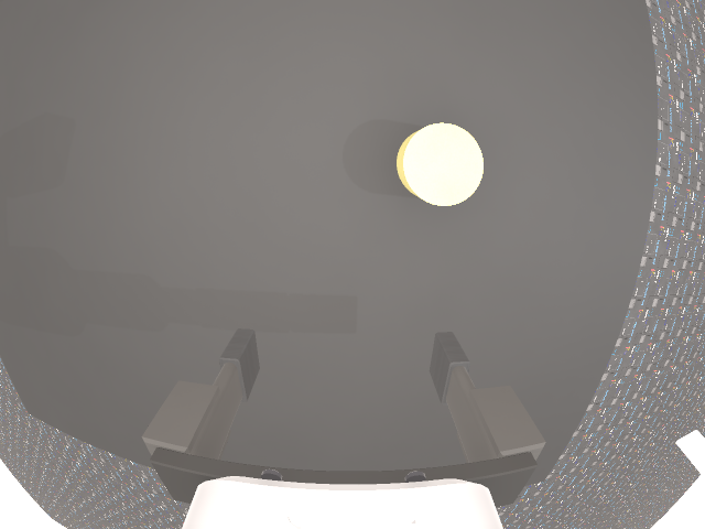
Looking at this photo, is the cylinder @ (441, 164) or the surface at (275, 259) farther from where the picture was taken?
surface at (275, 259)
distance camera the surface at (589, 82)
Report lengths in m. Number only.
0.131
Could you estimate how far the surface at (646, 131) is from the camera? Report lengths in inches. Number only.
5.4
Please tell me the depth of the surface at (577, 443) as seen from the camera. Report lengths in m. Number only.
1.104
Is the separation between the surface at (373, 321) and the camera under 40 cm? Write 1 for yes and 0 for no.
1
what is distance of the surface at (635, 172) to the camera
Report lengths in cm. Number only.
14.6
